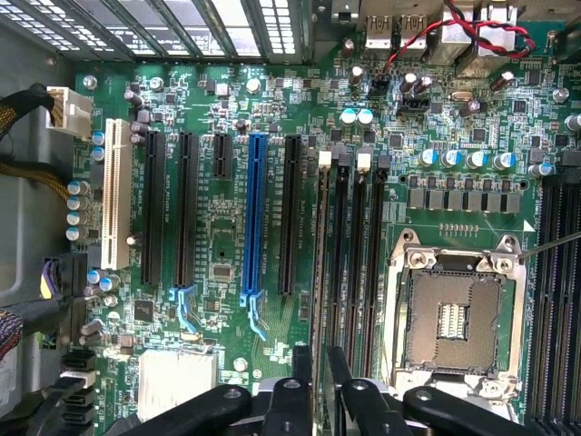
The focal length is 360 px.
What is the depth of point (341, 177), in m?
0.198
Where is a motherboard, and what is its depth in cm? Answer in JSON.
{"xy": [219, 226], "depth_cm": 21.3}
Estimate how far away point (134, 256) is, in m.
0.217
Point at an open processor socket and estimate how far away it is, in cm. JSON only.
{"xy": [450, 318], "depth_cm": 20.3}
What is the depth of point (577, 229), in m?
0.194
